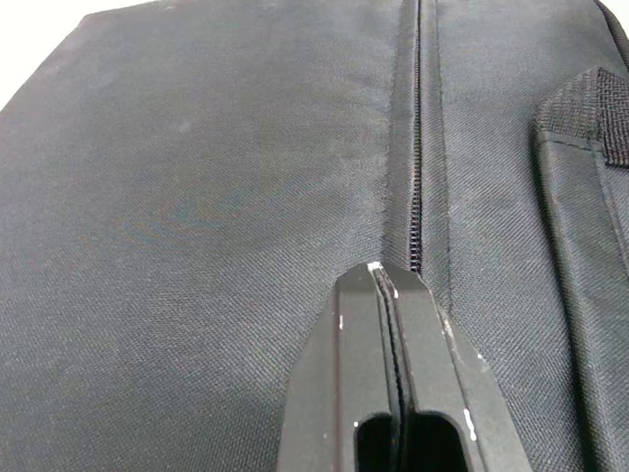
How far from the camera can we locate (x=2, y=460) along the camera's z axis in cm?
9.8

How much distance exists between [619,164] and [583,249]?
3.4 centimetres

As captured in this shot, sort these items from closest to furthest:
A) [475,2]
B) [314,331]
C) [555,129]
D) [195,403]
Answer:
[314,331], [195,403], [555,129], [475,2]

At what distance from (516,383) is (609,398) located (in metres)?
0.021

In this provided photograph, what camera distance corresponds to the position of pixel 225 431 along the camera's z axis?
90 mm

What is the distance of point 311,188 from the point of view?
0.123 m

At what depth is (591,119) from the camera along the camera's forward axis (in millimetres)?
128

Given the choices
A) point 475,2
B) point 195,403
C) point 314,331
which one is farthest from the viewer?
point 475,2

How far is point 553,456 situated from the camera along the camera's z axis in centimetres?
8.3

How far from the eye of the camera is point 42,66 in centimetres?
21.6

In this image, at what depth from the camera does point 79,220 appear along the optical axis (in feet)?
0.460

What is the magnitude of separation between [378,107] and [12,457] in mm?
135

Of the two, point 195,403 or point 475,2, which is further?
point 475,2

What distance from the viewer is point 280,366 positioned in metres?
0.094

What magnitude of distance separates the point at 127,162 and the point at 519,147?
12.7cm

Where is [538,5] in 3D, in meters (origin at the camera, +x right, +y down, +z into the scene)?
(0.086, -0.089, 0.164)

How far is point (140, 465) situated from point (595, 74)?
0.504ft

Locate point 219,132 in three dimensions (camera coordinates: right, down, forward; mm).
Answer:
(-32, -35, 151)

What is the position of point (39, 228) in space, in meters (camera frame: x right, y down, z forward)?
(-0.087, -0.002, 0.142)

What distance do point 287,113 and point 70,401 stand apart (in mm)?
103

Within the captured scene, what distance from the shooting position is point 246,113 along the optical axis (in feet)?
0.507

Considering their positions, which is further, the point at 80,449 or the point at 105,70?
the point at 105,70
